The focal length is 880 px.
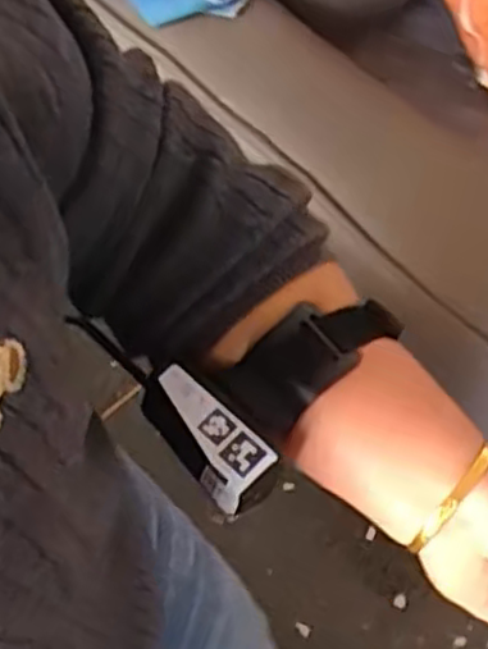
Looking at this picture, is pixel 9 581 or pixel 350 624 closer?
pixel 9 581

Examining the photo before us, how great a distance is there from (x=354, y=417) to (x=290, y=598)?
0.937 metres

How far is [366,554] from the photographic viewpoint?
125.6 cm

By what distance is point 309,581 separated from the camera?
125.0cm

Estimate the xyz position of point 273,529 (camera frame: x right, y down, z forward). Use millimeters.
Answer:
(44, 303, 1283)

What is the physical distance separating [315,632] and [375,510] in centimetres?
90.7

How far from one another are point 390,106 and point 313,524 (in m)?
0.624

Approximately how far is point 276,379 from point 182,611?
0.283m

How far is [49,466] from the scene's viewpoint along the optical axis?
0.235m

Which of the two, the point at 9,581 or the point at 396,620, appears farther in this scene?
the point at 396,620

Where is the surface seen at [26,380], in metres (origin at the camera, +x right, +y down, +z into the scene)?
(-0.056, 0.015, 0.230)

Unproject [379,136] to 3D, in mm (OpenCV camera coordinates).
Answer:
(149, -205, 970)

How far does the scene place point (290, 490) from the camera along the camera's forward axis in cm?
129.5

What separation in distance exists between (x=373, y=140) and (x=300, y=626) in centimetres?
68.3

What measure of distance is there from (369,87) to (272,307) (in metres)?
0.649

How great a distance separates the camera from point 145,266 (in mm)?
377

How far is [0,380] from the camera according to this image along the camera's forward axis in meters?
0.223

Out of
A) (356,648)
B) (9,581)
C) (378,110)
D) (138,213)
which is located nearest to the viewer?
(9,581)

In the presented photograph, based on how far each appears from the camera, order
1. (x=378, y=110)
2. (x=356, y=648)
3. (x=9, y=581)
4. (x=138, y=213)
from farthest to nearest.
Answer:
(x=356, y=648)
(x=378, y=110)
(x=138, y=213)
(x=9, y=581)

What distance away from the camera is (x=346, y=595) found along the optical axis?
1.235m

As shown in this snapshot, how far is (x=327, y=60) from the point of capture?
0.982 metres

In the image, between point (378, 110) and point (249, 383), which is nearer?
point (249, 383)

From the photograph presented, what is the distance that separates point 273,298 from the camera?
37.8cm
